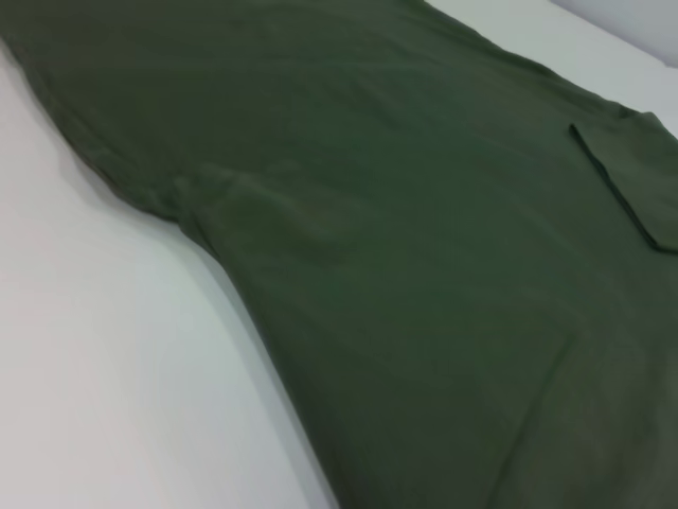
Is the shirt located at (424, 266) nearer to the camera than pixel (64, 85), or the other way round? the shirt located at (424, 266)
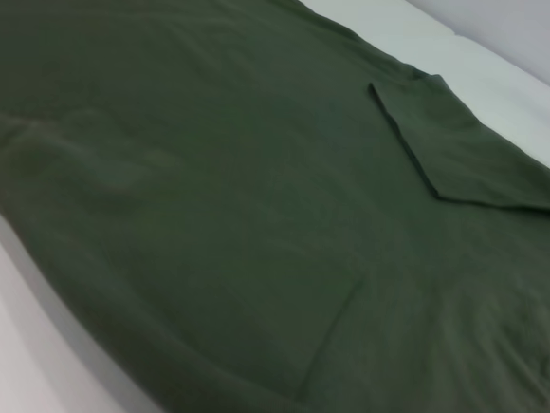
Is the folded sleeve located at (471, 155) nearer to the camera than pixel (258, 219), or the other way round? pixel (258, 219)
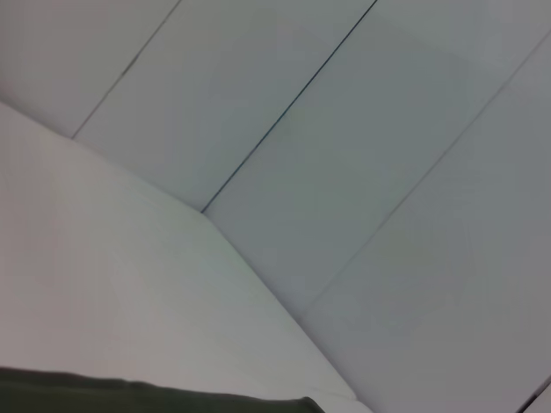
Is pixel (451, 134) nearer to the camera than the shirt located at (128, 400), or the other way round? the shirt located at (128, 400)
